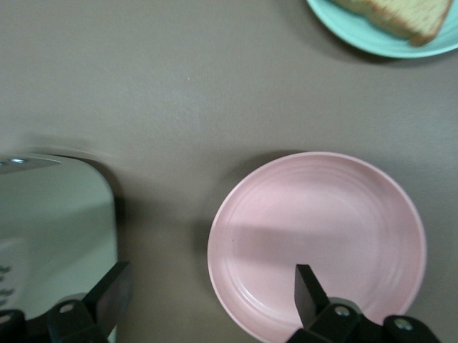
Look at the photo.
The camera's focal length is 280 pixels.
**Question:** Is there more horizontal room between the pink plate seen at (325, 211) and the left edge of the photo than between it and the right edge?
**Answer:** yes

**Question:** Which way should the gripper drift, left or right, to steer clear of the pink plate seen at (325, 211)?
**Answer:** left

